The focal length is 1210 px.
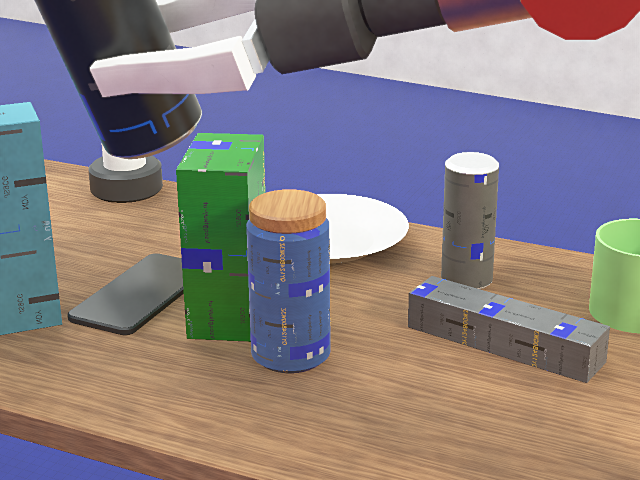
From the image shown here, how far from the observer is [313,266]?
41.15 inches

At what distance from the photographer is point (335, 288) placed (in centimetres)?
124.0

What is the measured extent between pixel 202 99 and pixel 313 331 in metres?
3.792

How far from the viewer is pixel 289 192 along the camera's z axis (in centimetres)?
107.4

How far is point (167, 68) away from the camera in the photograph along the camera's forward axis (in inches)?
26.50

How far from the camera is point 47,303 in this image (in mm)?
1160

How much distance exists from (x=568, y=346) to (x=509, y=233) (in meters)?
2.554

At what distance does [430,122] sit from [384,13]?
3878mm

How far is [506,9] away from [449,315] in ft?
1.725

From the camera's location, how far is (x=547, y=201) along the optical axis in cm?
381.1

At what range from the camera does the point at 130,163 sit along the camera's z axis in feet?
4.750

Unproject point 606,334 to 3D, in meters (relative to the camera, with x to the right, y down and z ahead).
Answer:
(0.256, 0.084, 1.080)

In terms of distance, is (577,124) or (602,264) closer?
(602,264)

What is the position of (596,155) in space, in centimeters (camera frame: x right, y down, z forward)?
(95.4, -29.1, 417.7)

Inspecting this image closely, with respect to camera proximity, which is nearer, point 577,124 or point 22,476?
point 22,476

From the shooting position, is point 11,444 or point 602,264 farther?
point 11,444

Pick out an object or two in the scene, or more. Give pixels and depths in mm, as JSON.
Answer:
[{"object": "jar", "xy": [289, 280], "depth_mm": 1043}, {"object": "phone", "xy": [132, 296], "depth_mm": 1210}]

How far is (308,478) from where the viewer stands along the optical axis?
0.944 meters
